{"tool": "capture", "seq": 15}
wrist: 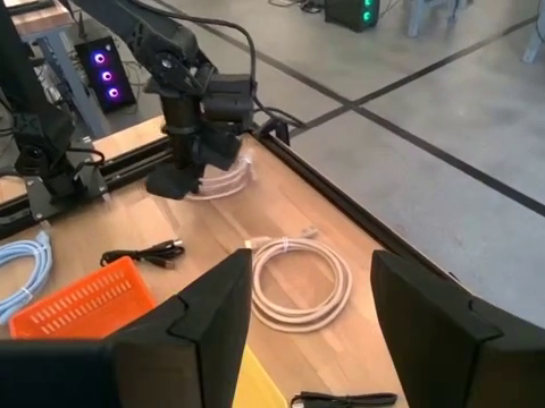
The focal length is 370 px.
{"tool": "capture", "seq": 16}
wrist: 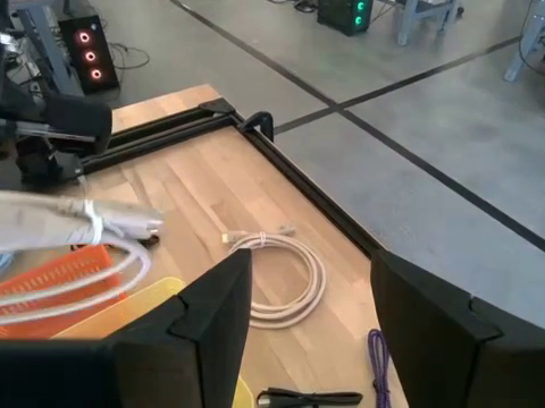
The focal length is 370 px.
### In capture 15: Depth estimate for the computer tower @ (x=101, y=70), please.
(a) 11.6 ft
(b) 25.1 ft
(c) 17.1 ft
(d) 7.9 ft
(d)

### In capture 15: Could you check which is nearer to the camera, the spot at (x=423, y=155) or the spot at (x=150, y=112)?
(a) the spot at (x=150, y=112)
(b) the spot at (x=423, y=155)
(b)

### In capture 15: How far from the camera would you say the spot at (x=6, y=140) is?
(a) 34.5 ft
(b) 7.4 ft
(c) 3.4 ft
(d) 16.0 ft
(b)

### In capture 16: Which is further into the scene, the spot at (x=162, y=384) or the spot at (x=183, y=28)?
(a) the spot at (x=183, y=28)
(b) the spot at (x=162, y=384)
(a)

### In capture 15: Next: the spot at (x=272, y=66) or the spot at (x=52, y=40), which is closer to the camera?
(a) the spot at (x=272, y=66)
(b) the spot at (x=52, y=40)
(b)

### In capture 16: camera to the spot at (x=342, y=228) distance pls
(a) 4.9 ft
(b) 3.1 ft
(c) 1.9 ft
(c)

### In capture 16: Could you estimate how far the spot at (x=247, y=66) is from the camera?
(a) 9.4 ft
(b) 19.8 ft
(a)

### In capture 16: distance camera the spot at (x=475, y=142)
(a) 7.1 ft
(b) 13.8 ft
(a)

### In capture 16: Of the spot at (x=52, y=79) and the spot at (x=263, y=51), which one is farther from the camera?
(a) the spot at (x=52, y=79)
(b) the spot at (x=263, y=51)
(b)

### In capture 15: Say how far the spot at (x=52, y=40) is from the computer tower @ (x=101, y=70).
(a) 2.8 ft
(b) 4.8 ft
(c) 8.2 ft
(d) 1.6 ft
(a)

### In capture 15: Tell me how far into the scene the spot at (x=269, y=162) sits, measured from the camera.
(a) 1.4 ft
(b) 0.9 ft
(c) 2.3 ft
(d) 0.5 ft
(c)

